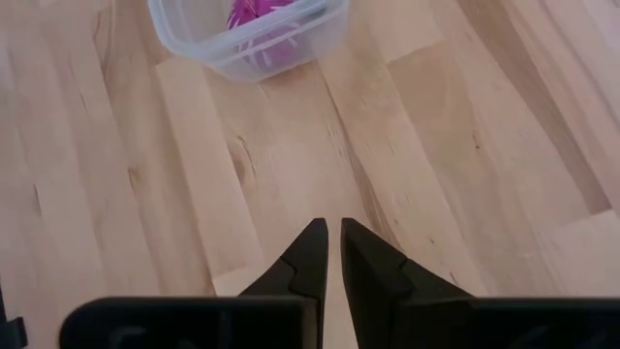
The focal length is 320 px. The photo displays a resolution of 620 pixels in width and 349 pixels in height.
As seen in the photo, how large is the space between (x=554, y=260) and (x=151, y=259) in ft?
0.97

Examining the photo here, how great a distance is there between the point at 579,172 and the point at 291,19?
213mm

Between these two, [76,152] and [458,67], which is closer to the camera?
[458,67]

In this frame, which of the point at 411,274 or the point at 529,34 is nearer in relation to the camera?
the point at 411,274

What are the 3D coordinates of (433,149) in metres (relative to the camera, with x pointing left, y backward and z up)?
(-0.090, -0.229, 0.020)

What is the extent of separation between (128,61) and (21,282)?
21.8 cm

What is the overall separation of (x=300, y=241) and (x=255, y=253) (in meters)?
0.17

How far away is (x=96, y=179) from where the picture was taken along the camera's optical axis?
0.906 feet

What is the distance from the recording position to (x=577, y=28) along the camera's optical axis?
8.70 inches

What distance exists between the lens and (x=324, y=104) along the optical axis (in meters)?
0.25

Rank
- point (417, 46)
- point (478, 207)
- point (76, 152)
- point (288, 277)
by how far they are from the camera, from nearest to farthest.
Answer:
point (288, 277) < point (478, 207) < point (417, 46) < point (76, 152)

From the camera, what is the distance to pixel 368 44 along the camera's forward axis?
0.25 meters

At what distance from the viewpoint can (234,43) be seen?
17.6 centimetres

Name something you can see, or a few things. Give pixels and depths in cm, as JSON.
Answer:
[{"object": "tub", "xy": [246, 35], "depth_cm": 17.2}]

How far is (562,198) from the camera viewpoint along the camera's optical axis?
0.21 m

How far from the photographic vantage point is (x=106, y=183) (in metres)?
0.27

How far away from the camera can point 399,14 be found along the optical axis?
0.803ft

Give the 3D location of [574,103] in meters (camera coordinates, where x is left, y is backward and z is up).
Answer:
(-0.184, -0.216, 0.051)
